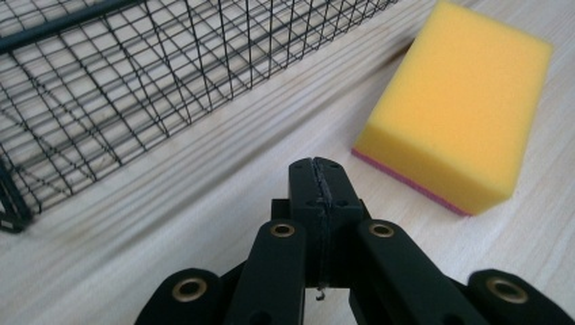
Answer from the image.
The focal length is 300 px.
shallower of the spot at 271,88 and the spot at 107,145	the spot at 107,145
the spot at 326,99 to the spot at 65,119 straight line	0.144 meters
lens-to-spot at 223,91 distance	0.173 meters
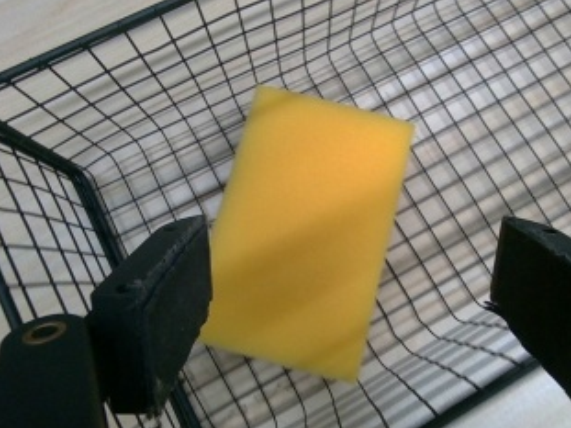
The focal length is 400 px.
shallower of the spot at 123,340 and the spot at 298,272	the spot at 123,340
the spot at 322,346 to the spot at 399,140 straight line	0.088 meters
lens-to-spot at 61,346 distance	0.061 meters
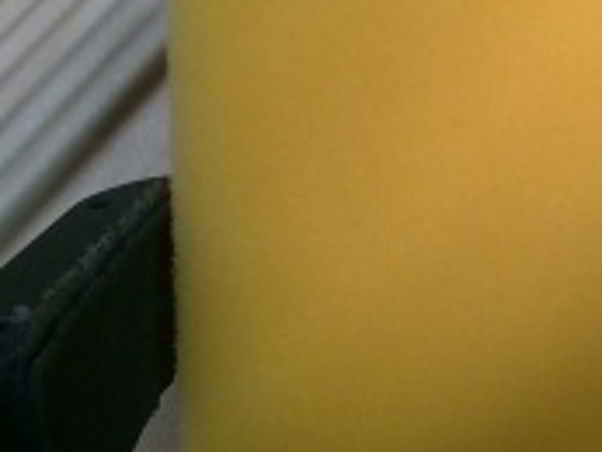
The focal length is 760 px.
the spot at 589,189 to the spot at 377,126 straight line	0.023 meters
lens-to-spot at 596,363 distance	0.075 meters
